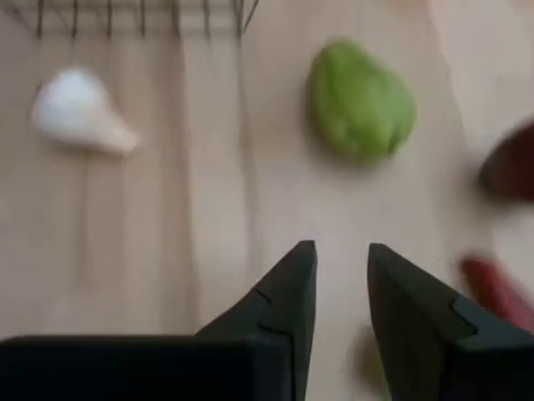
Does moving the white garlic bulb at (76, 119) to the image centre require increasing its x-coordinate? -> yes
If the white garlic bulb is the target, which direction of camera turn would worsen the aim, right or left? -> right
